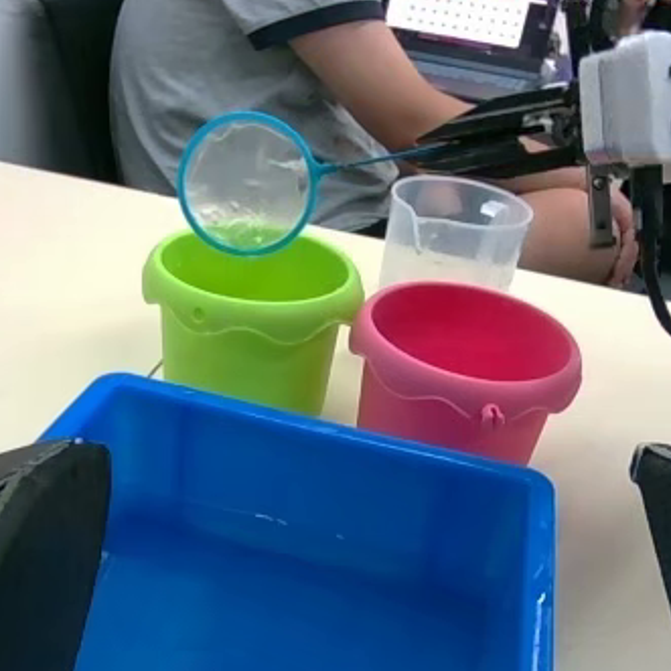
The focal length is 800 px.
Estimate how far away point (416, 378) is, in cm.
37.9
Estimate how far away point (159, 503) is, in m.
0.364
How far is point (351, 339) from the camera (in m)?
0.414
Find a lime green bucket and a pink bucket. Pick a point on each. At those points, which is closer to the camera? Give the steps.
Lime green bucket: pixel (252, 323), depth ~ 40.5 cm
Pink bucket: pixel (481, 361), depth ~ 46.6 cm
Depths: 40.5 < 46.6
Closer: lime green bucket
